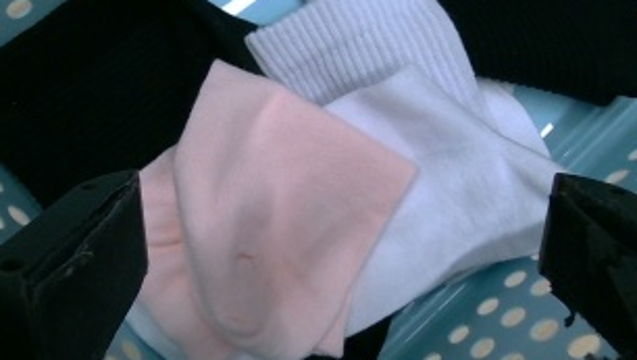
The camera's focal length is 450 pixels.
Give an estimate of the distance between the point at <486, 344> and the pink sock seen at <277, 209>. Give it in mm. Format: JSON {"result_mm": 84}
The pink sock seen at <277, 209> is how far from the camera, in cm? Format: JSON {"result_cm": 15.5}
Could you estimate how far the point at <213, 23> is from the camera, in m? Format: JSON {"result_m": 0.164}
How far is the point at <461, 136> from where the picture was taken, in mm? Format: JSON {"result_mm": 161}
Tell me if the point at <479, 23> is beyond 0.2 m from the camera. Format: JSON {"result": false}
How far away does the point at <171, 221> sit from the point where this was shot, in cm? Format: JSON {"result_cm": 16.0}
